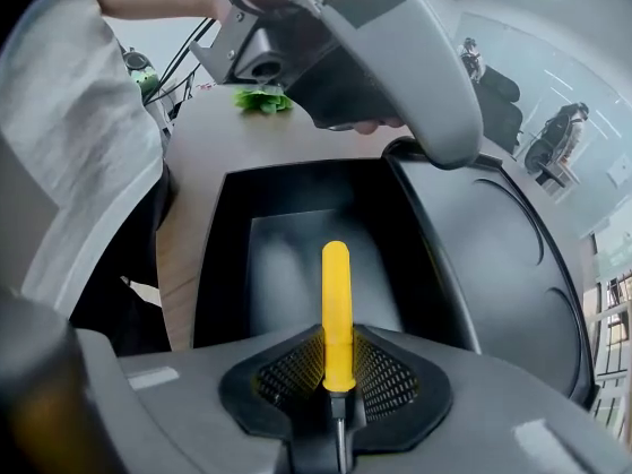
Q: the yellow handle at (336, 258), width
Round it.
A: 2 centimetres
